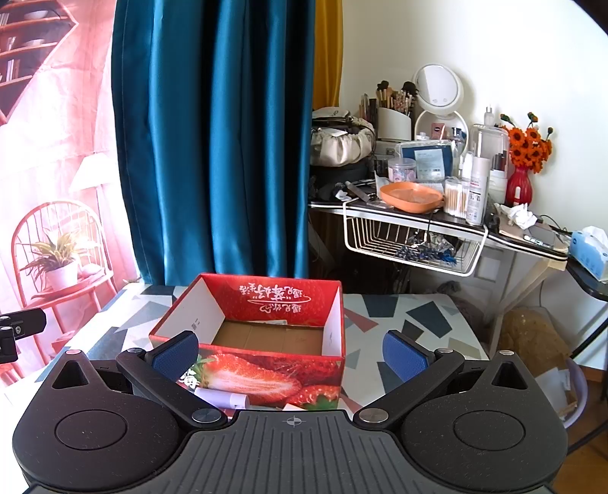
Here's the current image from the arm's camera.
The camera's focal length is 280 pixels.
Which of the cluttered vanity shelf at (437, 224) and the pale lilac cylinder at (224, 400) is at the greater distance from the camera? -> the cluttered vanity shelf
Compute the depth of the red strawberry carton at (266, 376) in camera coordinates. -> approx. 39.7 cm
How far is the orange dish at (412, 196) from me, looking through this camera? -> approx. 61.1 cm
